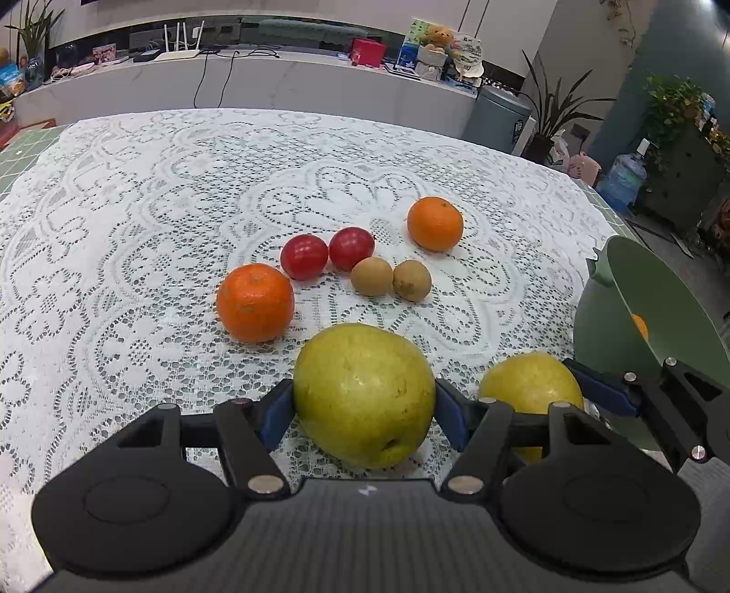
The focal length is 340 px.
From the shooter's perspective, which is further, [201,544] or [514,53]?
[514,53]

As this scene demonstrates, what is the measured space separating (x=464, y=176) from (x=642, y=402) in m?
0.36

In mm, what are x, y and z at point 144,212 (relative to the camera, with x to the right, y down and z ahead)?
(-187, -78, 235)

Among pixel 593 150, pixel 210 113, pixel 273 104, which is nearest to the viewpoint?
pixel 210 113

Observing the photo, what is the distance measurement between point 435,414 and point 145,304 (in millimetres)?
182

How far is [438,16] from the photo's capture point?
1193 millimetres

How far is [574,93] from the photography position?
151.8 centimetres

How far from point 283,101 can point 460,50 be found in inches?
36.12

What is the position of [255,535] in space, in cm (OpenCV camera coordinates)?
(-1.8, 3.7, 4.4)

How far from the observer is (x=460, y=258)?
0.931ft

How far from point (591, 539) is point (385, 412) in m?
0.09

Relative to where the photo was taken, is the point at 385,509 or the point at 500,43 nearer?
the point at 385,509

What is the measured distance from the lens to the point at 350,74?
3.945 ft

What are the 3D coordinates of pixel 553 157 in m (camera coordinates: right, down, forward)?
(1.114, -0.879, 1.676)

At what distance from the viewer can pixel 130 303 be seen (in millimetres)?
181

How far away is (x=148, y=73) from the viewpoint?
3.184 ft

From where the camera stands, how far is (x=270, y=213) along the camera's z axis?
10.49 inches

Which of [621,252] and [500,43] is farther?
[500,43]

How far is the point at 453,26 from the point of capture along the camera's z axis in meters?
1.24

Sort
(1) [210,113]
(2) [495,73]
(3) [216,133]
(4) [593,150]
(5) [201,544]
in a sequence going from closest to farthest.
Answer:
(5) [201,544] → (3) [216,133] → (1) [210,113] → (2) [495,73] → (4) [593,150]

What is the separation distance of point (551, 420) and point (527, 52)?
6.842 ft

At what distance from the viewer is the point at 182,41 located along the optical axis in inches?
40.42

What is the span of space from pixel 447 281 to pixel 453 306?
0.03m
